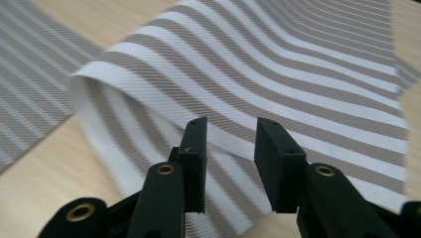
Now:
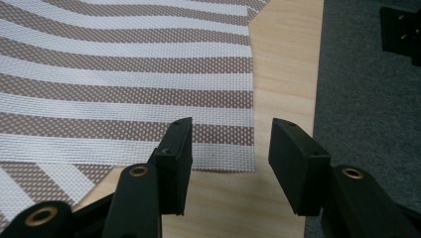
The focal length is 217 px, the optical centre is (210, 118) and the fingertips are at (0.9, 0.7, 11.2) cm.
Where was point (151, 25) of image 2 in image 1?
[325, 83]
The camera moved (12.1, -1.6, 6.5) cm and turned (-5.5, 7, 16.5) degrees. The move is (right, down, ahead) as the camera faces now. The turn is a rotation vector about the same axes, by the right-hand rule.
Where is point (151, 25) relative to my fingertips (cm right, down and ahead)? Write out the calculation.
Match in image 1: (325, 83)
Lens distortion: small
With the camera's turn undone = (325, 83) rotated by (5.5, -7, -16.5) degrees = (279, 37)
Disparity in x = 279 − 151 = 128 px
Pixels from centre = 279 − 210 = 69 px
Depth = (focal length × move right − pixels from centre × move ahead) ÷ disparity = (217 × 12.1 − 69 × 6.5) ÷ 128 = (2625.7 − 448.5) ÷ 128 = 2177.2 ÷ 128 = 17.0 cm
Right of the camera = (x − centre x) × depth ÷ focal length = (151 − 210) × 17.0 ÷ 217 = -4.6 cm
Down from the camera = (y − centre y) × depth ÷ focal length = (25 − 118) × 17.0 ÷ 217 = -7.3 cm
Offset = (right, down, depth) − fingertips = (-4.6, -7.3, 17.0) − (0.9, 0.7, 11.2) = (-5.5, -8.0, 5.8) cm
Between the fingers? no
